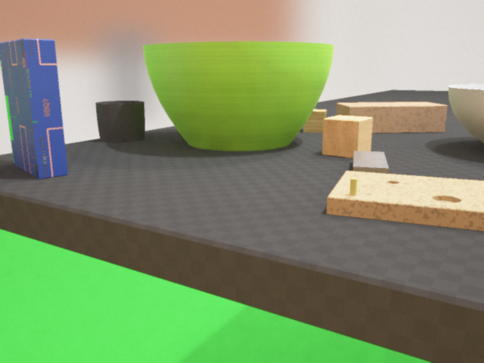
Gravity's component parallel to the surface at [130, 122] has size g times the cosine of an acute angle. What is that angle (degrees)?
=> 2
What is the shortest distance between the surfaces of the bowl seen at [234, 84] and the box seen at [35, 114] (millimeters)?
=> 108
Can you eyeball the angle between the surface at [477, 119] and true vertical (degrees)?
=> 33
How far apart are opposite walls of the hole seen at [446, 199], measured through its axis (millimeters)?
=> 15
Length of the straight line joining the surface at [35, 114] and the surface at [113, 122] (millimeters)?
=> 176
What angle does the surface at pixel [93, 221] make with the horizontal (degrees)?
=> 90
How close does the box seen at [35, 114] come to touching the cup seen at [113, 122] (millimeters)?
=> 113
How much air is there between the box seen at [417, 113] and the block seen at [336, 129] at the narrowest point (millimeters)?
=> 121
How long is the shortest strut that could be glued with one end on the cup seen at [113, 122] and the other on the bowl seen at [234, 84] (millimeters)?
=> 26
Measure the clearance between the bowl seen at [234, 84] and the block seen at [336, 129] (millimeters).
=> 29
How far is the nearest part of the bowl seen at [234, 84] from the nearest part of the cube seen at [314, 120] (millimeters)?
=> 32
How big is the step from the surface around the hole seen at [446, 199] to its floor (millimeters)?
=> 3
